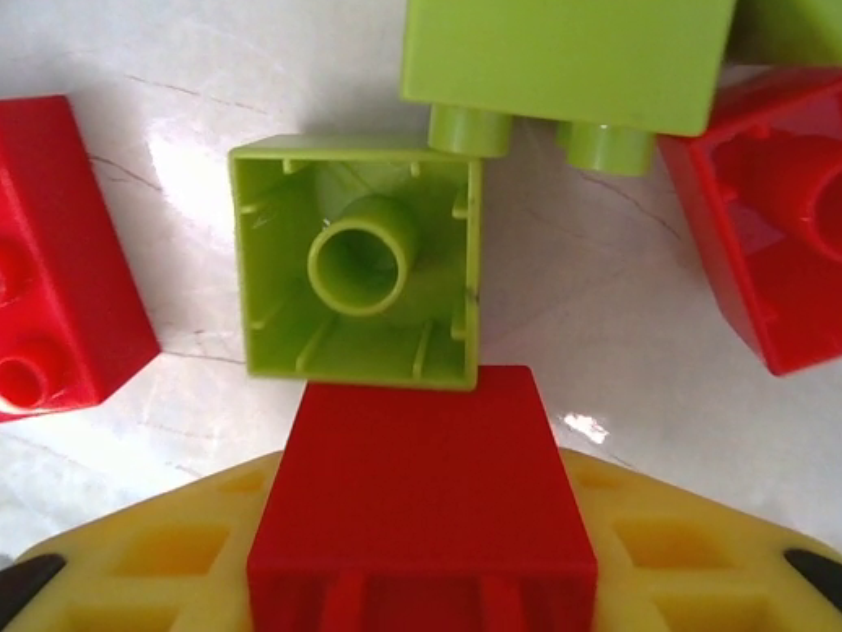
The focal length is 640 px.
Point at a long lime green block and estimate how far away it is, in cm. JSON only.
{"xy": [587, 23], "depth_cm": 6.2}
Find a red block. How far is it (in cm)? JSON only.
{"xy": [20, 316], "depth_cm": 9.6}
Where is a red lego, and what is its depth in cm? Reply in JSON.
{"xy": [808, 184], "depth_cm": 7.4}
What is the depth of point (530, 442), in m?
0.077
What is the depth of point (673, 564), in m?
0.071
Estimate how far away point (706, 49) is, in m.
0.061
